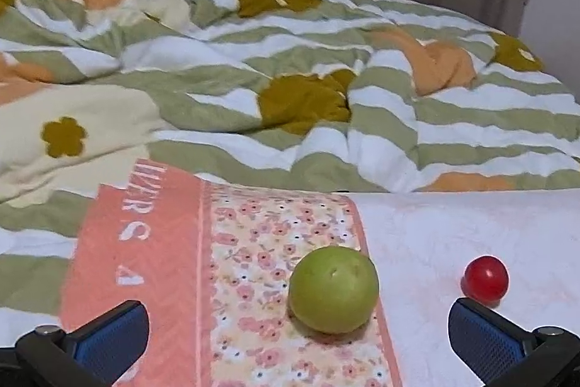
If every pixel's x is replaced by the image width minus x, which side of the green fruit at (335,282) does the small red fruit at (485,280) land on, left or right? left
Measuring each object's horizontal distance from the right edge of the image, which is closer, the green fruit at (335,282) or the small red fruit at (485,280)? the small red fruit
